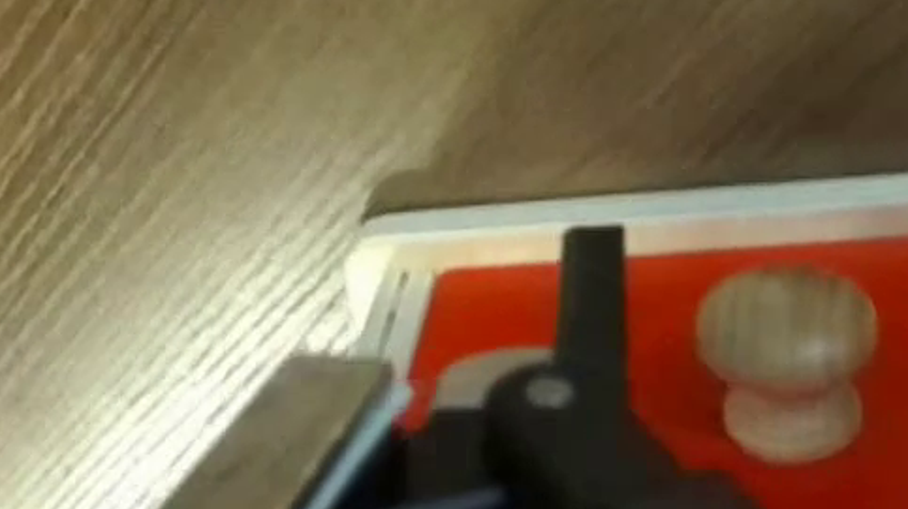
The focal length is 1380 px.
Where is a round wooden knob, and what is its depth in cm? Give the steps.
Position in the image: (784, 316)
Endpoints: (696, 331), (876, 331)
Size in the image = 876 - 696 = 180 px
Real size ≈ 2.4 cm
Distance from the camera = focal length * real size / size in the image = 1380 * 2.4 / 180 = 18.4 cm
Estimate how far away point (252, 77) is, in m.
0.224
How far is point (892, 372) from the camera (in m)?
0.188
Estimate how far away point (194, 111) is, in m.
0.228
